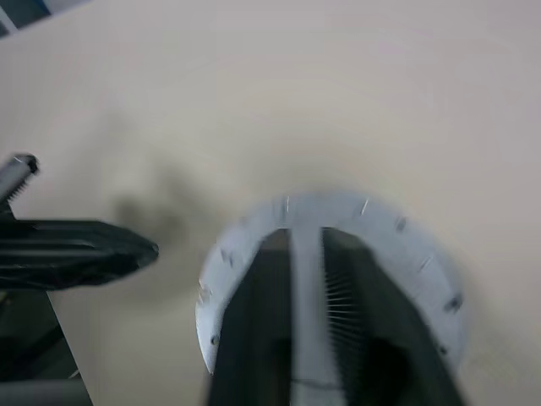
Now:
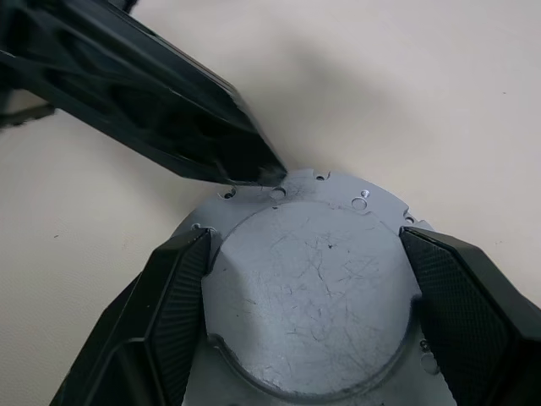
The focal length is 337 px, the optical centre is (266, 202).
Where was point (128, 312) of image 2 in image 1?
on the gripper
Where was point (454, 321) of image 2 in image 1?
on the gripper
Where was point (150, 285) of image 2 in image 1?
on the gripper
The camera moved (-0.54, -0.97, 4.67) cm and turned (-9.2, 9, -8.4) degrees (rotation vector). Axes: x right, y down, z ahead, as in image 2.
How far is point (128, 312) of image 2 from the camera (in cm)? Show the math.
In image 1: it moves with the camera, so can't triangulate
Depth ≈ 6.1 cm
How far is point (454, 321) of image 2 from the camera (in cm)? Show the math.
In image 1: it moves with the camera, so can't triangulate
Depth ≈ 7.0 cm
